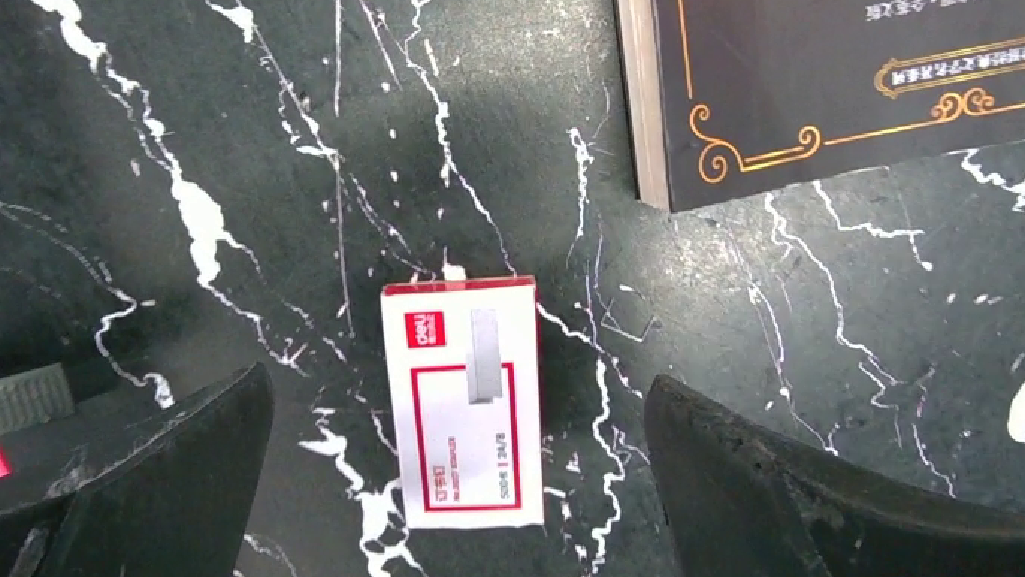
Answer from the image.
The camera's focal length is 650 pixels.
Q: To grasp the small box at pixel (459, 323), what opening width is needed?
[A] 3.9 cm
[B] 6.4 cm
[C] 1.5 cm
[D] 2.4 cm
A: [A] 3.9 cm
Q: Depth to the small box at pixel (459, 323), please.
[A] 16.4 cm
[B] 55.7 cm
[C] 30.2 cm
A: [A] 16.4 cm
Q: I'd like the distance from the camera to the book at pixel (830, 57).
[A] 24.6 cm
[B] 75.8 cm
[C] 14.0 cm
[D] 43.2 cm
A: [C] 14.0 cm
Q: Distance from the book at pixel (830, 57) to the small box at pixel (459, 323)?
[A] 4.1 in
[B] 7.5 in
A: [A] 4.1 in
